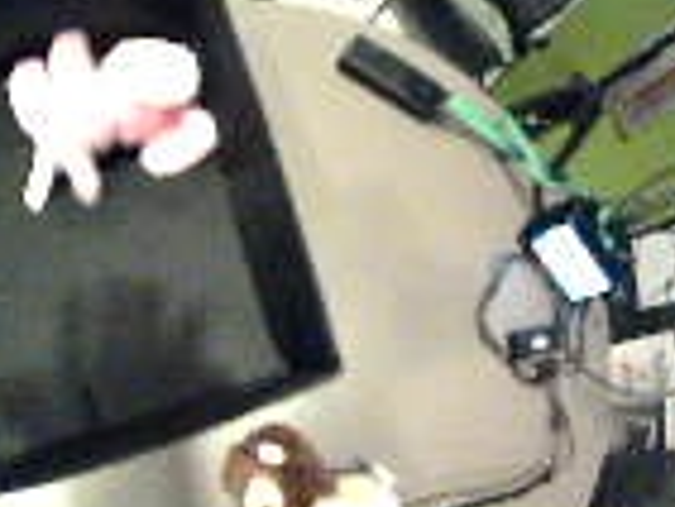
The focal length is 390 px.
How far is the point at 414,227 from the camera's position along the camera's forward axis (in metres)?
0.453

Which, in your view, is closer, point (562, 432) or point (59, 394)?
point (59, 394)

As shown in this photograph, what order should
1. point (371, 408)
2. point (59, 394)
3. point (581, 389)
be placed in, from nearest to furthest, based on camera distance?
1. point (59, 394)
2. point (371, 408)
3. point (581, 389)

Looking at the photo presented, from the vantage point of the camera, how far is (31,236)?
27.5 centimetres

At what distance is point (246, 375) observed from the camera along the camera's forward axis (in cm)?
31.5

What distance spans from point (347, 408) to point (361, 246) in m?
0.168

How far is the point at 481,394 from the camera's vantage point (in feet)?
1.353

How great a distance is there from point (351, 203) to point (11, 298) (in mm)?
353

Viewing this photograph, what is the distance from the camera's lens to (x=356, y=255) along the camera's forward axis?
41.1 cm

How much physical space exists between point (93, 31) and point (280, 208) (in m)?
0.301

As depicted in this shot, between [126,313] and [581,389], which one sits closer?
[126,313]

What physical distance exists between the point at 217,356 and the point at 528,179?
1.768 ft

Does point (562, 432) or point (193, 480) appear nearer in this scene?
point (193, 480)

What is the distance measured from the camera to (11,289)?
0.842ft

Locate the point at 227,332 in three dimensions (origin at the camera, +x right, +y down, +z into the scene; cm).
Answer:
(-9.3, 6.8, 32.2)

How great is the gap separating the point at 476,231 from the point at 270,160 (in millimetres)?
329

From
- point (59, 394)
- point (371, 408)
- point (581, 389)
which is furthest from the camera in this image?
point (581, 389)

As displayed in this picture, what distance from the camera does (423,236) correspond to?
17.83 inches

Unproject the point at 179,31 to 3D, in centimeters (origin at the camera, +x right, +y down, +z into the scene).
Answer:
(-17.7, -24.6, 36.7)

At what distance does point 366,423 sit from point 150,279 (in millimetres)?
236

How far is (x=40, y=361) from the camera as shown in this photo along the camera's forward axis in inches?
9.88

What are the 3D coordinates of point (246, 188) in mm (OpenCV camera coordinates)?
(-73, -51, 307)

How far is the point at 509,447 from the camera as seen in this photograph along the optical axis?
1.324 ft
